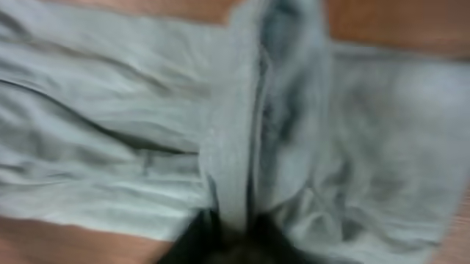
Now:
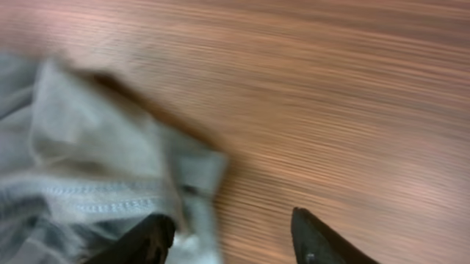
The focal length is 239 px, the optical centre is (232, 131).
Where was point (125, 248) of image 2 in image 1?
on the gripper
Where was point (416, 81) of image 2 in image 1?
out of view
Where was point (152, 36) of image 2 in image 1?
out of view
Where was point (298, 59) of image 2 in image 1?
out of view
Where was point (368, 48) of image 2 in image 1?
out of view
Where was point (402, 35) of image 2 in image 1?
out of view
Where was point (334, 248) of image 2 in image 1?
on the gripper
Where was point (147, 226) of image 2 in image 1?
on the gripper
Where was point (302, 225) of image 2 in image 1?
on the gripper
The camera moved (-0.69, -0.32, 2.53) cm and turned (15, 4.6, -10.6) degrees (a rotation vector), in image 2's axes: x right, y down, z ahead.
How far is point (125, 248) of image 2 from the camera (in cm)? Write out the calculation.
Match in image 1: it moves with the camera, so can't triangulate
Depth ~ 6.0 cm
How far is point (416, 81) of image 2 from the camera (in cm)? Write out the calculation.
Match in image 1: out of view, so can't triangulate
Depth ~ 13.0 cm
